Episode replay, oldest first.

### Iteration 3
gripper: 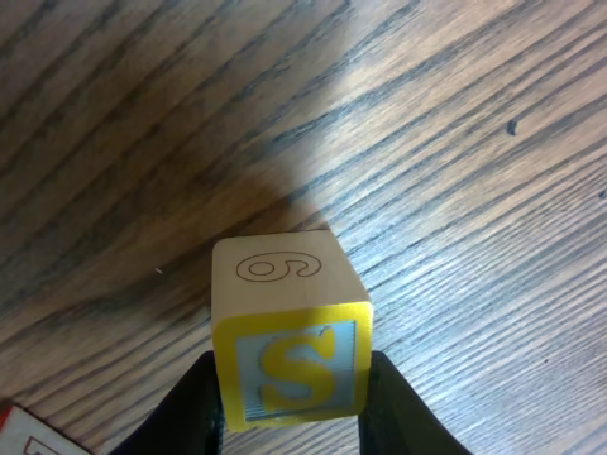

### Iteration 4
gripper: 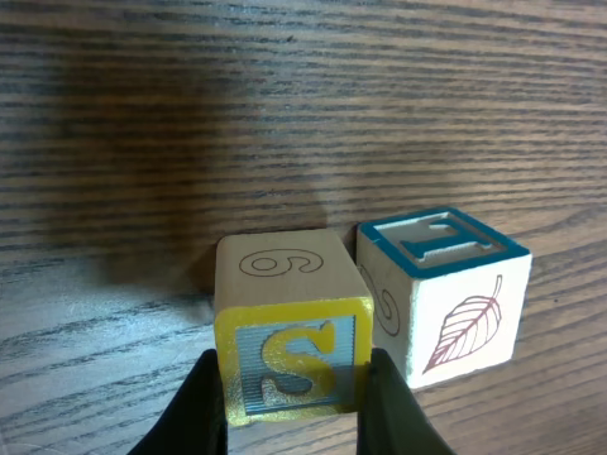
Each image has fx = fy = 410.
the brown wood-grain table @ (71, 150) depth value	0.081 m
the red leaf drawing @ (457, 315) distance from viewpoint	0.090 m
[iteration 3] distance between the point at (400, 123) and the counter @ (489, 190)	0.032 m
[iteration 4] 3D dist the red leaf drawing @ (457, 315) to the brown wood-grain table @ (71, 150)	0.088 m
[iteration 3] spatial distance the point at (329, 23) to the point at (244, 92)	0.022 m
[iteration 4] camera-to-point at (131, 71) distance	0.079 m
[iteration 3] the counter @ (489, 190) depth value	0.106 m
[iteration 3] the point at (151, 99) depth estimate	0.081 m
